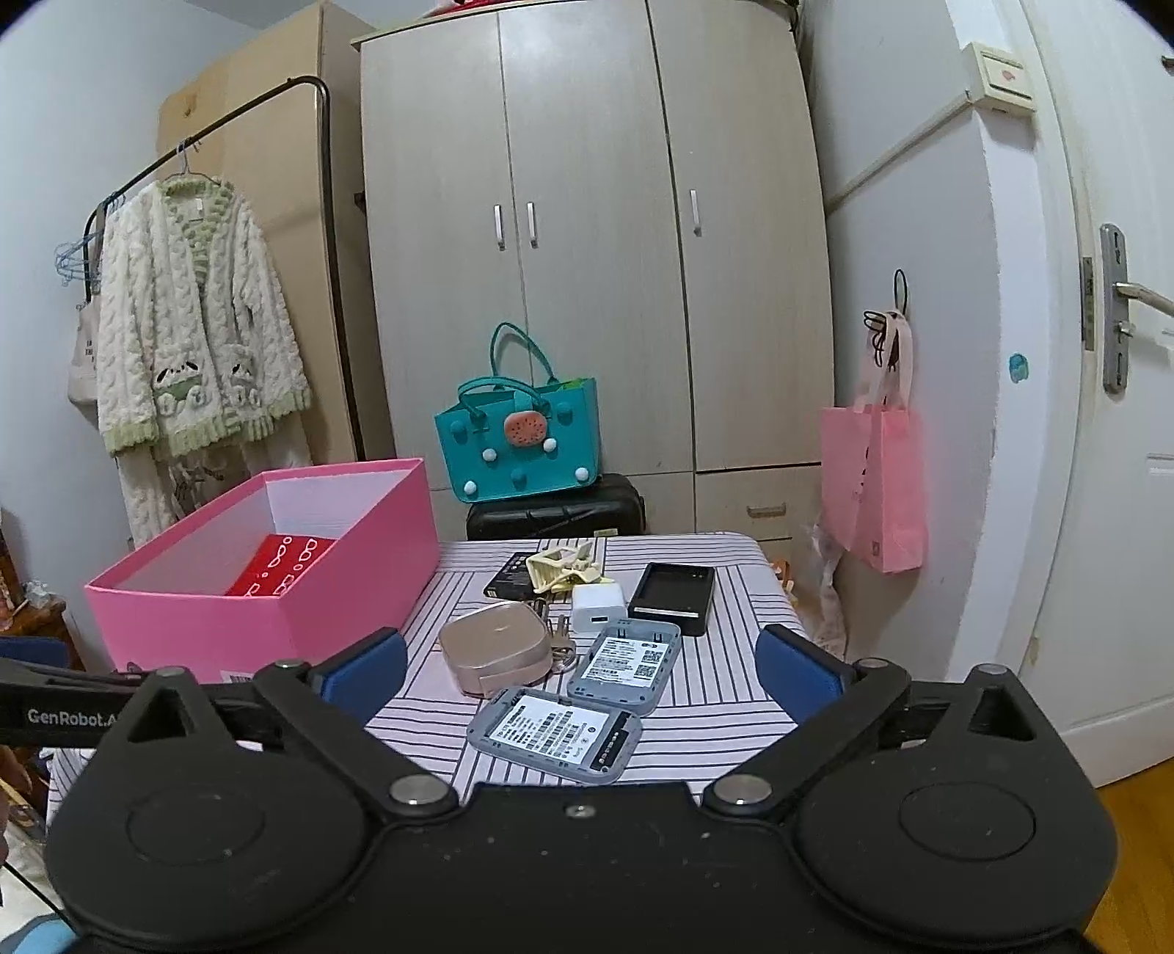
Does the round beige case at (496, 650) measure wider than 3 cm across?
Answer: yes
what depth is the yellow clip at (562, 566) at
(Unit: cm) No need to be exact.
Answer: 46 cm
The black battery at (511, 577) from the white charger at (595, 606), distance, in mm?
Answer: 108 mm
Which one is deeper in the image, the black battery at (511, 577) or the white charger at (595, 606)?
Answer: the black battery
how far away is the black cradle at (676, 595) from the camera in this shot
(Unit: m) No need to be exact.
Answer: 0.44 m
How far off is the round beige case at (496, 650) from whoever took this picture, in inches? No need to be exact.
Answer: 14 in
